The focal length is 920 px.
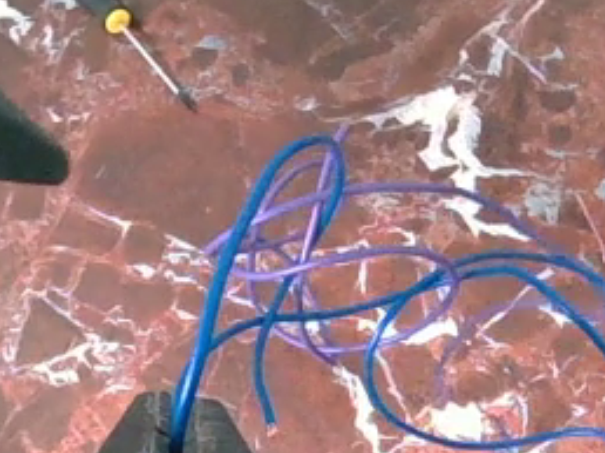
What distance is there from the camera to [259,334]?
416 millimetres

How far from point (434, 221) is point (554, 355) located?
7.5 cm

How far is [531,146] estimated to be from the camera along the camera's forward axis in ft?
1.29

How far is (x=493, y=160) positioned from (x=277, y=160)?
9.8 cm

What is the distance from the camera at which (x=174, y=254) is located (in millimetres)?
449

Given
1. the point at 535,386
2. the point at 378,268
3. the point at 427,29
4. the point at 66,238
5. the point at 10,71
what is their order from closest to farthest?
the point at 535,386
the point at 378,268
the point at 427,29
the point at 66,238
the point at 10,71

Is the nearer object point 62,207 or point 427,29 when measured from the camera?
point 427,29

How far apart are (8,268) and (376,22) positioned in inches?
9.16

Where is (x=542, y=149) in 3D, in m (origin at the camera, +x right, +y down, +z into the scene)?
(0.096, -0.031, 0.392)

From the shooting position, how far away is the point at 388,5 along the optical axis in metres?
0.45

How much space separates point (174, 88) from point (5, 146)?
20.1cm

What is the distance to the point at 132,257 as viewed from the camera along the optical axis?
0.46m

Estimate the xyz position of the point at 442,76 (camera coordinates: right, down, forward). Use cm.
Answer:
(6.0, -6.5, 42.1)

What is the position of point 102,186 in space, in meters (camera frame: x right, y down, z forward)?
(-0.107, -0.021, 0.483)

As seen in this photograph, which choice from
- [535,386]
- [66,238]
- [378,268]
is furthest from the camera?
[66,238]

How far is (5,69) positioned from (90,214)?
0.13m

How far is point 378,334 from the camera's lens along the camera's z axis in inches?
15.48

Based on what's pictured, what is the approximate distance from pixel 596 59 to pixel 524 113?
34 mm

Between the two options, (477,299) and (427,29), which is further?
(427,29)

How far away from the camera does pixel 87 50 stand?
51.9 centimetres

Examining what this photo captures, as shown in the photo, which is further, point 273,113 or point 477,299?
point 273,113

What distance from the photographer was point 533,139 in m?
0.39

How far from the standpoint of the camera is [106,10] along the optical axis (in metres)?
0.50
